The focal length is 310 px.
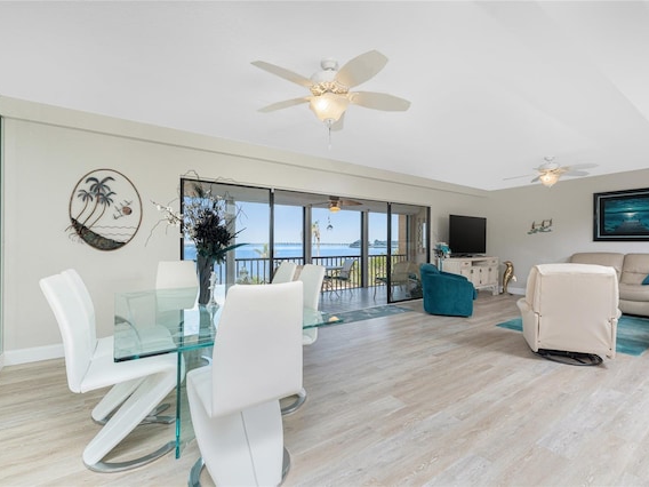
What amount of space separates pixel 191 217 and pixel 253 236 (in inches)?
89.0

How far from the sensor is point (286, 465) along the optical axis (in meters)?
1.71

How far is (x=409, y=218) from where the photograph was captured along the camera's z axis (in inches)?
263

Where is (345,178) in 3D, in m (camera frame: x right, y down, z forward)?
(0.38, -1.11, 5.41)

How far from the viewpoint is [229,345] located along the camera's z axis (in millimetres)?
1399

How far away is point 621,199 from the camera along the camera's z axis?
5574 mm

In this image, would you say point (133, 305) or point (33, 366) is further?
point (33, 366)

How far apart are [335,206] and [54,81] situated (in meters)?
4.53

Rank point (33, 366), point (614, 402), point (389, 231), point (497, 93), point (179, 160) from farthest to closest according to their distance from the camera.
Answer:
point (389, 231) > point (179, 160) > point (33, 366) > point (497, 93) > point (614, 402)

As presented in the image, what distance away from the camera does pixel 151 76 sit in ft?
8.55

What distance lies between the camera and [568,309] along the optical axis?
9.76ft

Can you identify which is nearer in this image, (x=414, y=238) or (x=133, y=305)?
(x=133, y=305)

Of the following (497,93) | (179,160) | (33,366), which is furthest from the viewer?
(179,160)

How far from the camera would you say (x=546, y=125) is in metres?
3.38

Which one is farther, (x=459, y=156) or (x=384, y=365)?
(x=459, y=156)

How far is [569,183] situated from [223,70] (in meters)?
6.97

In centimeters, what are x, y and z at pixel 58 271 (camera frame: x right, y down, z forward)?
(-273, 29, 340)

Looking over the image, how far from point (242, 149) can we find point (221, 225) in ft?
7.26

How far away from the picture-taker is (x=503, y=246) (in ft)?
24.3

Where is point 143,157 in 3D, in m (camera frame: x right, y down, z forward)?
(-2.09, -1.00, 3.78)

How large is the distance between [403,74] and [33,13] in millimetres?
2380

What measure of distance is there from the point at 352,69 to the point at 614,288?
3071mm

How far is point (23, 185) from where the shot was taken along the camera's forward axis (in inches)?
128
